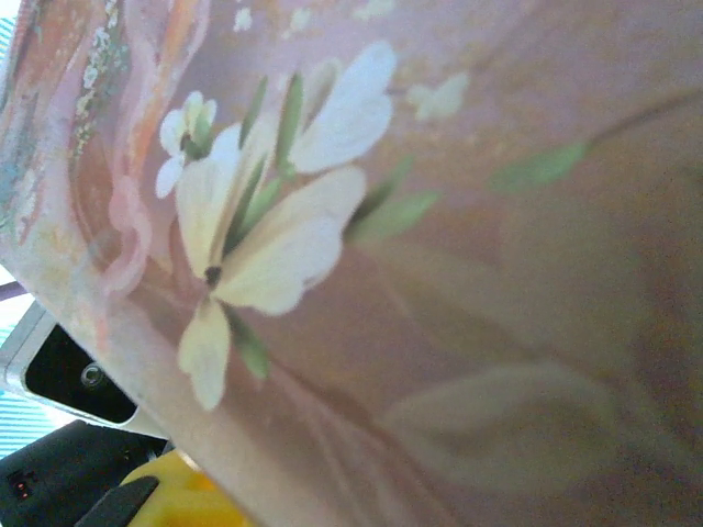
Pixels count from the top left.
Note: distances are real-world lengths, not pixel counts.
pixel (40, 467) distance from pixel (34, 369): 10.3 cm
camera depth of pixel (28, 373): 12.6 cm
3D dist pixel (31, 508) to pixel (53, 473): 1.4 cm
